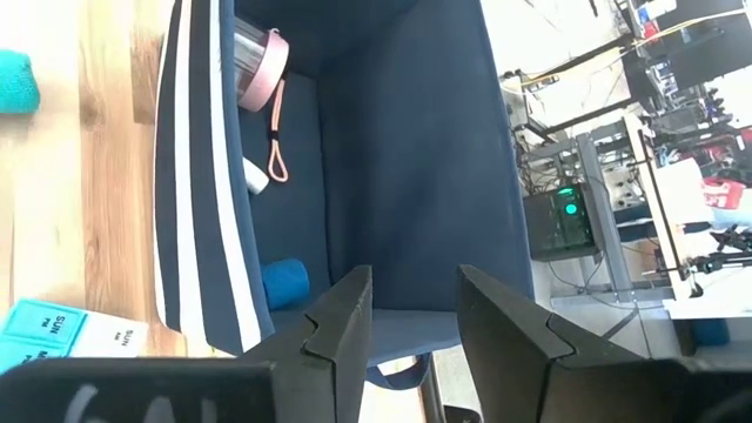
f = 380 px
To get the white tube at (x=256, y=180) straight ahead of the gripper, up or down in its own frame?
down
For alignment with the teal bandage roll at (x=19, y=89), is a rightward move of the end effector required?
no
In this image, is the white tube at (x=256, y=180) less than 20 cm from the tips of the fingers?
no
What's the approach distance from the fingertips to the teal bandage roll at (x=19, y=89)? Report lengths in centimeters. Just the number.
21.5
